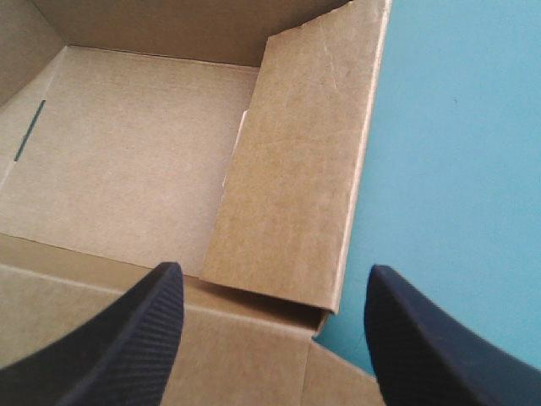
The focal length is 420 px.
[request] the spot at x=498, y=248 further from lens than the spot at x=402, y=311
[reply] Yes.
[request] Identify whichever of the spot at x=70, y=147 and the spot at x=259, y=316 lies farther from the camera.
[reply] My answer is the spot at x=70, y=147.
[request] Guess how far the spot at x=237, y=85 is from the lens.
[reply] It's roughly 356 millimeters from the lens.
